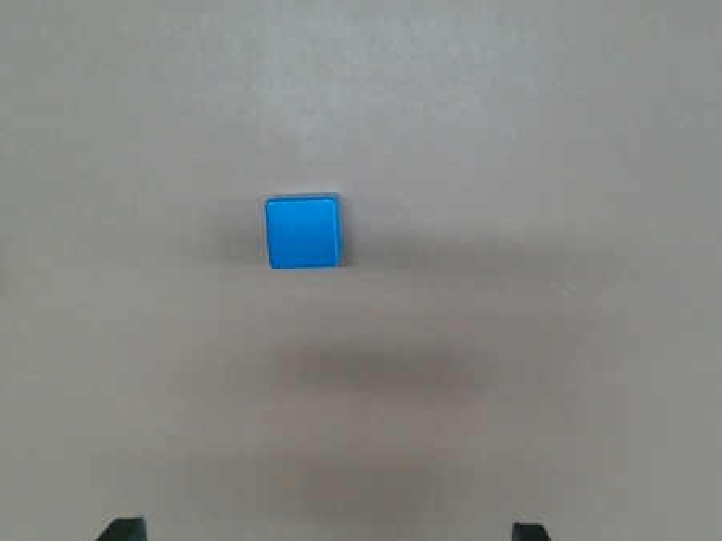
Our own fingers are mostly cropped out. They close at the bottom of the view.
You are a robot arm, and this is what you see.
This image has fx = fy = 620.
Which way should the end effector shift to line up with the blue block located at (x=301, y=223), left or right?
left
Question for the scene: gripper goes 20 centimeters ahead in its facing direction — is the blue block located at (x=301, y=223) still beyond it? True or false?
true
Looking at the wrist camera feed, what's the up/down separation between the blue block located at (x=301, y=223) and the gripper's pointing line, in cm?
up by 8.9 centimeters
